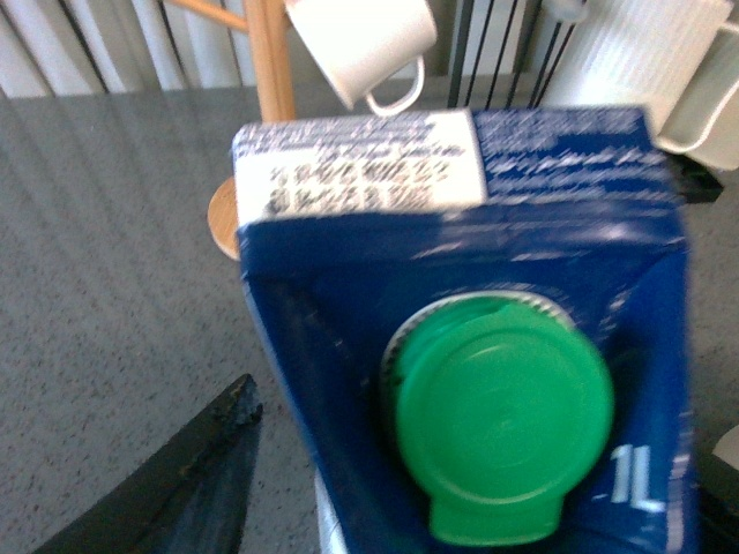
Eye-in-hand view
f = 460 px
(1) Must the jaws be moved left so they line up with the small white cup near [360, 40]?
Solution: Yep
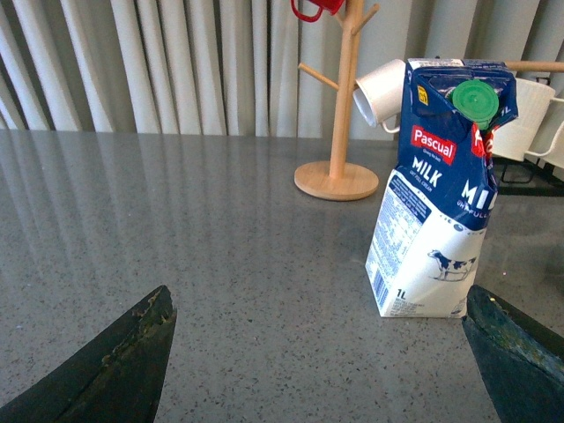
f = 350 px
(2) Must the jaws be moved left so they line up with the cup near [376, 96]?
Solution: Nope
